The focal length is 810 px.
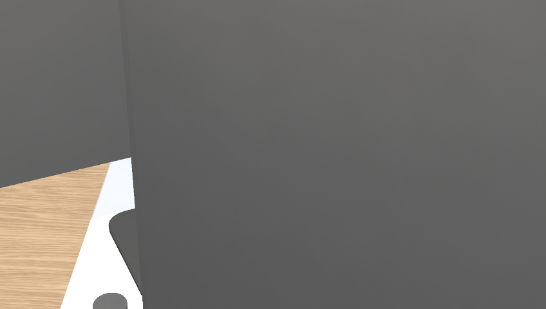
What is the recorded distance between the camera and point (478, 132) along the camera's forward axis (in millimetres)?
410

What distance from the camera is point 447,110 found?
414mm

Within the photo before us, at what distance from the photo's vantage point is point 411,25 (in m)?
0.402

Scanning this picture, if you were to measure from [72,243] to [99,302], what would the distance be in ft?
4.990

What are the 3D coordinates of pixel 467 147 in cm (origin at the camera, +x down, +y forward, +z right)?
(-0.4, 41.8, 10.0)

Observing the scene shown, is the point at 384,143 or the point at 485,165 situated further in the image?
the point at 384,143

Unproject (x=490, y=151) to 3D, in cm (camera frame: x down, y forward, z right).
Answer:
(-0.1, 41.2, 11.0)

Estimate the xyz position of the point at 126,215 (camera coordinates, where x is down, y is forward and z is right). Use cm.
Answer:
(7.6, 101.0, -18.2)

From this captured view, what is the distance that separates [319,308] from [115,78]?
0.378 meters

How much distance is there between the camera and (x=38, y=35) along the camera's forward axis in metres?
0.752

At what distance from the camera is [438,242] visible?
0.457 m

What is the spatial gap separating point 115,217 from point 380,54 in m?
0.651

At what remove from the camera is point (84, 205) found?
231.9cm

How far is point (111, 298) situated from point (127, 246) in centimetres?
24.7

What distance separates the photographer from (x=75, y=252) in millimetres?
2149

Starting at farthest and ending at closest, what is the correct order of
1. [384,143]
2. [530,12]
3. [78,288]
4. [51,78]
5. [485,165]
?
[78,288] → [51,78] → [384,143] → [485,165] → [530,12]

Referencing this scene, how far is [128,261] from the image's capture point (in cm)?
94.0

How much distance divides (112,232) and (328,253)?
0.529 m

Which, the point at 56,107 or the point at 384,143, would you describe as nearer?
the point at 384,143

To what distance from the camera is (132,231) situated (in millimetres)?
984

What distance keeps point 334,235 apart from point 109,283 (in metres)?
0.490

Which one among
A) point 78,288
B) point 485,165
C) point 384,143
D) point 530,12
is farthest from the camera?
point 78,288
